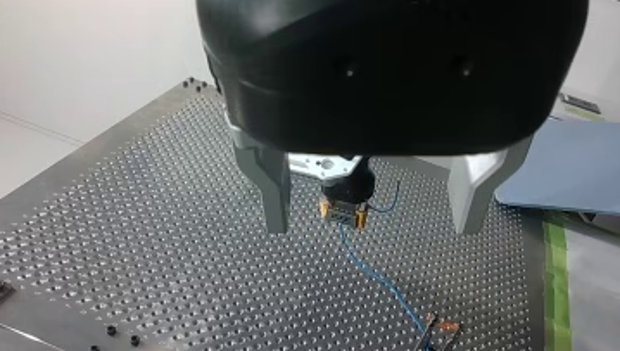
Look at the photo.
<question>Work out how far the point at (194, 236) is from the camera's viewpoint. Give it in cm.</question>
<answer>About 77.1 cm</answer>
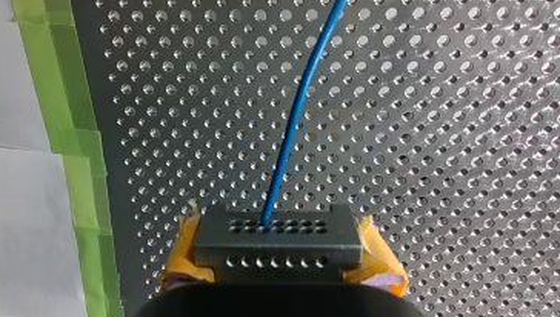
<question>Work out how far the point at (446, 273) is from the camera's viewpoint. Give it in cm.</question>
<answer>About 44.6 cm</answer>
